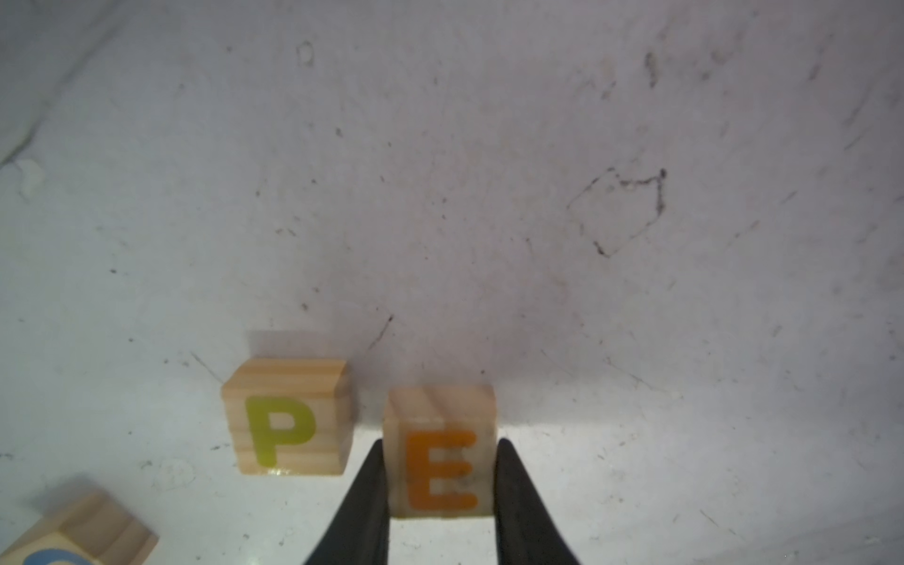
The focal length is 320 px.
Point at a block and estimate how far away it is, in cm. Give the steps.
Position in the image: (438, 420)
Opposite edges: (383, 451), (495, 451)
Size in pixels = 495 − 383 = 112 px
True size ≈ 2.9 cm
Depth = focal length × true size / size in pixels = 320 × 2.9 / 112 = 8.3 cm
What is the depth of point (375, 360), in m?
0.098
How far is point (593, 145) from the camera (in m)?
0.079
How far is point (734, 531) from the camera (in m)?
0.126
